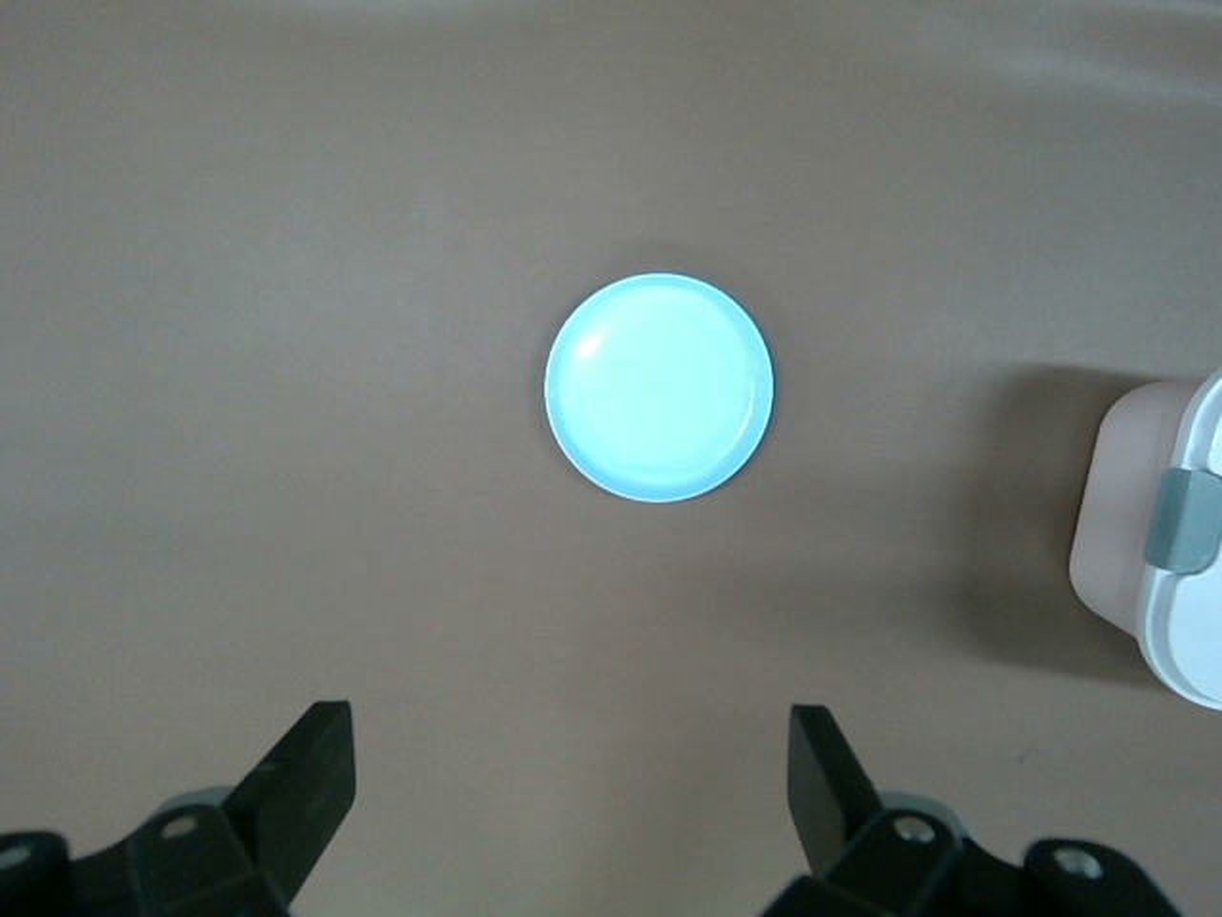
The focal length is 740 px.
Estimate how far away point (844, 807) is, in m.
0.12
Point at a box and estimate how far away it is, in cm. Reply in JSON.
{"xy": [1163, 574], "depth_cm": 47.2}
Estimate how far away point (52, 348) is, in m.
0.64
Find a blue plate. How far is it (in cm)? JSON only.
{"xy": [659, 386], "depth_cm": 61.6}
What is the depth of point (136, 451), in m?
0.65
